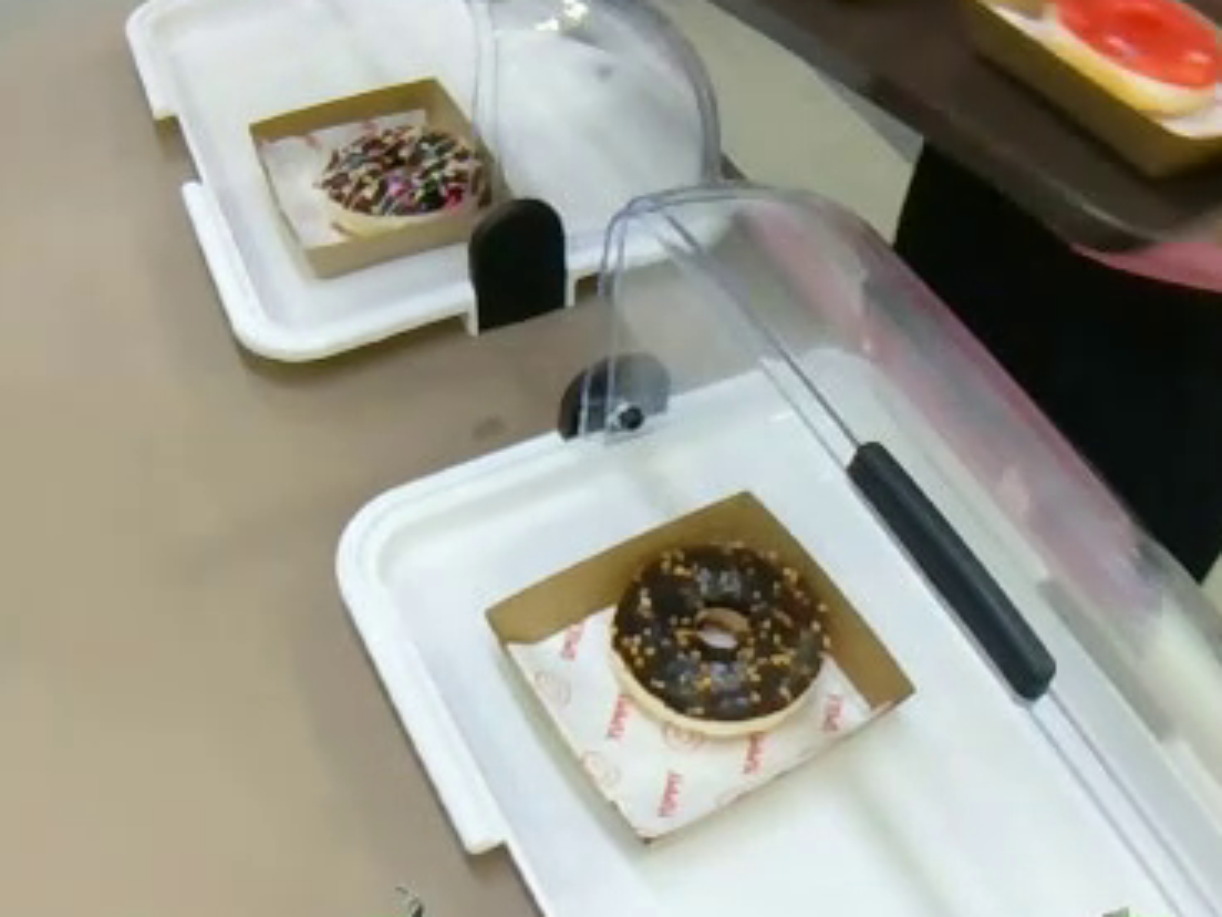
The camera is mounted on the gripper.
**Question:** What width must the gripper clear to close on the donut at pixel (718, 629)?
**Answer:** Approx. 0.092 meters

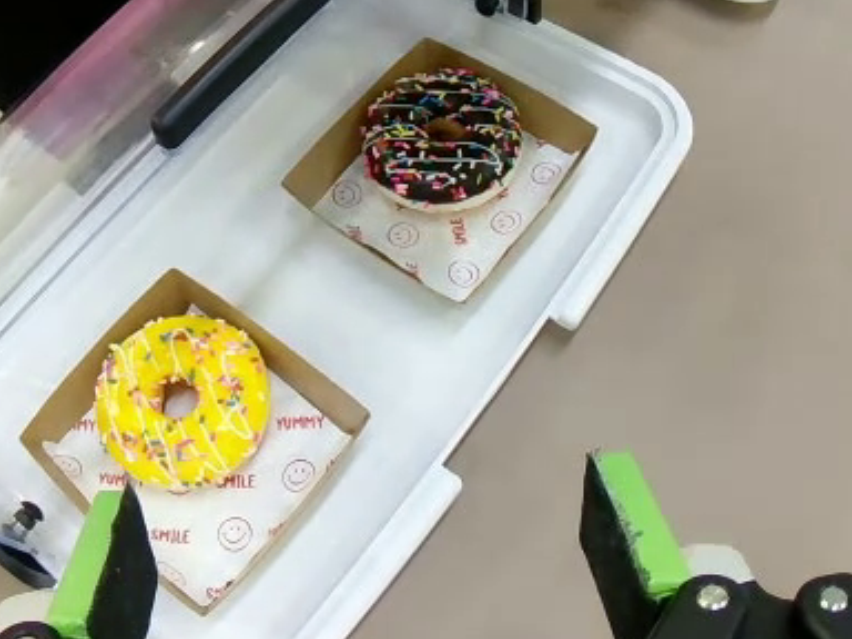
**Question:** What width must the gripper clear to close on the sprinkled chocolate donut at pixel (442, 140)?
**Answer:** Approx. 0.091 meters

